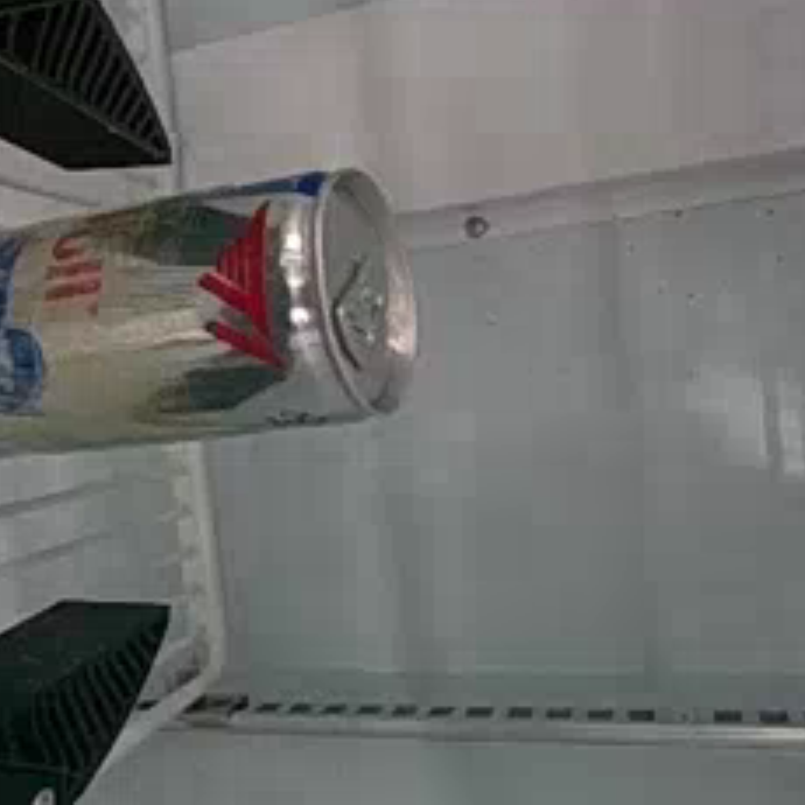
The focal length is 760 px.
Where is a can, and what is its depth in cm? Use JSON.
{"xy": [194, 316], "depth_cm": 14.1}
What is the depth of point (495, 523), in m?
0.309
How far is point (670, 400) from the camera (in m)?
0.290
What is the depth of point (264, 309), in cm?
13.7
